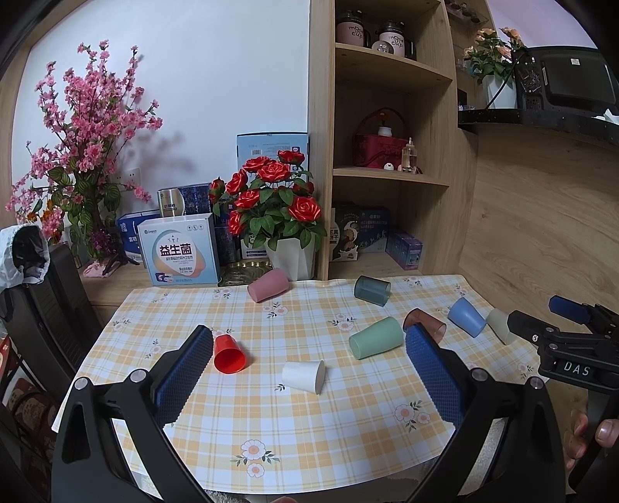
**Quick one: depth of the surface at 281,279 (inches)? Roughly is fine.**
26

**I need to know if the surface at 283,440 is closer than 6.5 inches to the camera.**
no

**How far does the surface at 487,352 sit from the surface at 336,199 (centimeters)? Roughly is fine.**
81

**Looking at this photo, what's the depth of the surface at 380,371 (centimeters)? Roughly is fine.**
43

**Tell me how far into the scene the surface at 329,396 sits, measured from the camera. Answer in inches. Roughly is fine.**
15

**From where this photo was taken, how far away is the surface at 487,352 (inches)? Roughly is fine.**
17

